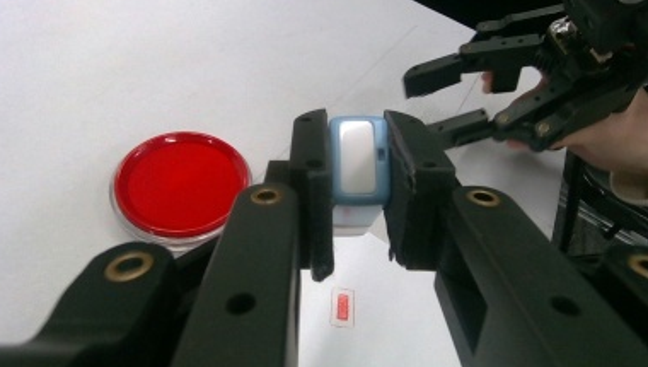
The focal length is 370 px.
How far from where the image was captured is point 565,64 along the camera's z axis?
0.217 meters

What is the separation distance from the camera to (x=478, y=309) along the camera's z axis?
0.245 ft

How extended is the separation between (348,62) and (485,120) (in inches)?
6.99

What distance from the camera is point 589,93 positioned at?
20.4 centimetres

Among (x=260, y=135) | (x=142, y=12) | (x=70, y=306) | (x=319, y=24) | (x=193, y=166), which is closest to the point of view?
(x=70, y=306)

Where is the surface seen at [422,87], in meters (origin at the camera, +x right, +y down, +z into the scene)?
(0.070, -0.069, 0.263)

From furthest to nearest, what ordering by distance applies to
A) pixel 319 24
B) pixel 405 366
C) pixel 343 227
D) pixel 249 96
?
pixel 319 24
pixel 249 96
pixel 405 366
pixel 343 227

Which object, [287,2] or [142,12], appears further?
[287,2]

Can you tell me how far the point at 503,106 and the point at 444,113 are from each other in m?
0.080

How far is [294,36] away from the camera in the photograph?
365mm

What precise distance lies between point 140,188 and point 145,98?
0.092 metres

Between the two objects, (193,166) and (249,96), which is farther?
(249,96)

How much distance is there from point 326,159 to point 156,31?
0.302m

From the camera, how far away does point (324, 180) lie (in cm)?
8.5

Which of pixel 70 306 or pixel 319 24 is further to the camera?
pixel 319 24

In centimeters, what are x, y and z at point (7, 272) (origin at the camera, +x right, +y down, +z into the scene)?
(-15.4, 4.3, 18.1)

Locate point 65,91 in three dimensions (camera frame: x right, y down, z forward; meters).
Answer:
(-0.181, -0.065, 0.257)

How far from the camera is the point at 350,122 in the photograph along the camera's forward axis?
10.7cm

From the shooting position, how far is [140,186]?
211mm

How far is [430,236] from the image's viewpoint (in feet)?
0.294

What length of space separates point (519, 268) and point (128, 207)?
0.197 metres

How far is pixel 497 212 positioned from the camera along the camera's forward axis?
74mm

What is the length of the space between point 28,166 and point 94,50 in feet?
0.389
